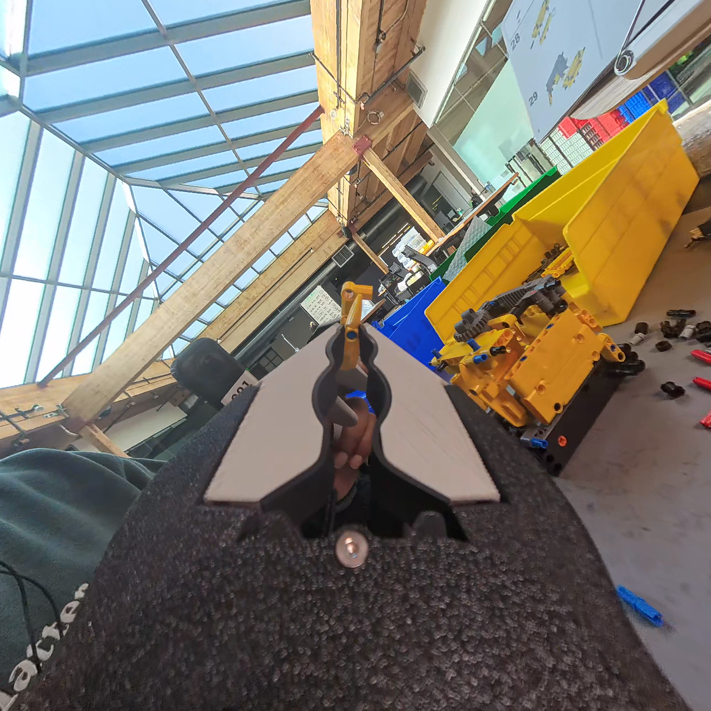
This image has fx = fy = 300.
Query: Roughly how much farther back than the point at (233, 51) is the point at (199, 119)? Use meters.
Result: Close to 0.61 meters.
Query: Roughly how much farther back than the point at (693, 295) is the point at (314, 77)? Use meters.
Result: Close to 4.40 meters.
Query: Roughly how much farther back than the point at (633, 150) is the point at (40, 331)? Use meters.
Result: Close to 4.41 meters.
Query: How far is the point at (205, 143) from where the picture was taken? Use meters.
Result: It's roughly 4.91 meters from the lens.
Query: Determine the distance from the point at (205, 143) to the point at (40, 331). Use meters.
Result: approx 4.01 meters
